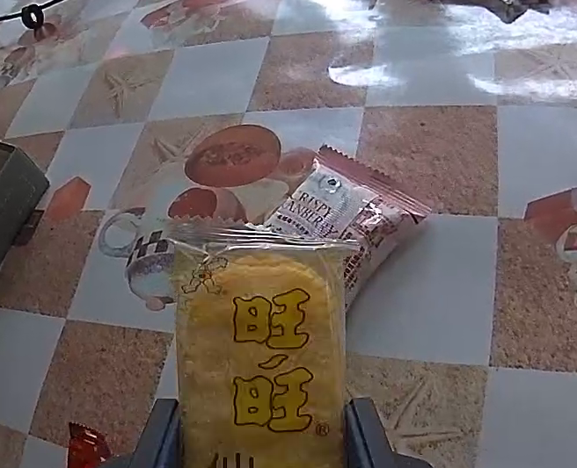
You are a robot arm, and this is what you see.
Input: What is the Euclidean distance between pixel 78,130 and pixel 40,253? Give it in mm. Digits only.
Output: 92
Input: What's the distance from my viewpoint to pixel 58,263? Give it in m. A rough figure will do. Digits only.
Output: 0.27
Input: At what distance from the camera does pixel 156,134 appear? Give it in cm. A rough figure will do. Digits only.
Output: 30
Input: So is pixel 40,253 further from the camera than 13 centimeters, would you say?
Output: yep
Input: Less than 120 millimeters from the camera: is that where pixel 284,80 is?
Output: nope
